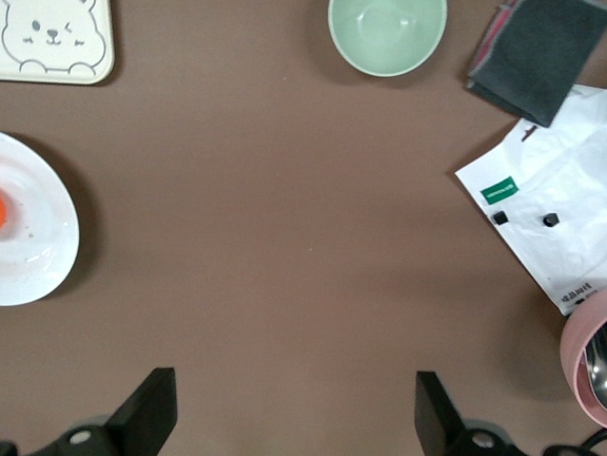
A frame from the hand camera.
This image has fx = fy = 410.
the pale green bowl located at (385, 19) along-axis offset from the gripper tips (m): 0.325
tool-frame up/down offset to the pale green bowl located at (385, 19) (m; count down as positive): -0.263
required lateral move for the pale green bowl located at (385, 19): right
